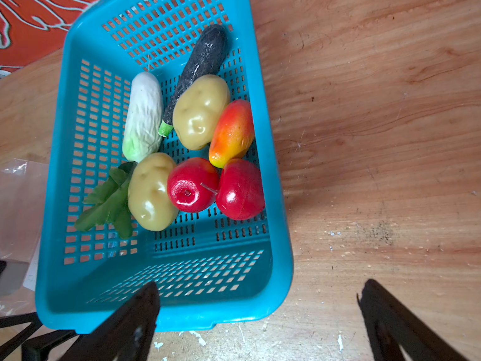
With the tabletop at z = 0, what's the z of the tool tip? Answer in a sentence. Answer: I'd estimate 151 millimetres.
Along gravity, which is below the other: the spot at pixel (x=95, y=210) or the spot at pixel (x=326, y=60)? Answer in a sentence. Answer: The spot at pixel (x=326, y=60) is lower.
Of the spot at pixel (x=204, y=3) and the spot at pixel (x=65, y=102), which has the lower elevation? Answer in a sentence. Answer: The spot at pixel (x=204, y=3) is lower.
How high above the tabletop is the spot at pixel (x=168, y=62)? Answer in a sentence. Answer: It's 17 millimetres up.
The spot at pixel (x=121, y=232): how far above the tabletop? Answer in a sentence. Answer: Its height is 40 millimetres.
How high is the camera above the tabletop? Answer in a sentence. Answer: The camera is at 248 millimetres.
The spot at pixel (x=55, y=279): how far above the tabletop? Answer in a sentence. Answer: Its height is 97 millimetres.
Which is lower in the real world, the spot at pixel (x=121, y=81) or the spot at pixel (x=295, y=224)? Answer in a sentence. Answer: It's the spot at pixel (x=295, y=224).
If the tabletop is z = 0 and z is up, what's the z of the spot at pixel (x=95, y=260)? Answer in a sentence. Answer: It's 63 millimetres up.
